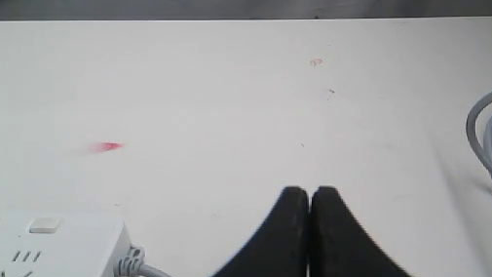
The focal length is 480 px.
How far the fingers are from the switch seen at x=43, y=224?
about 26.3 cm
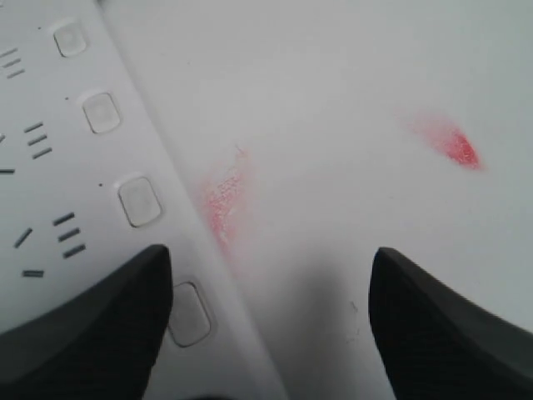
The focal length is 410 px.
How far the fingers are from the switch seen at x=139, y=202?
about 5.7 cm
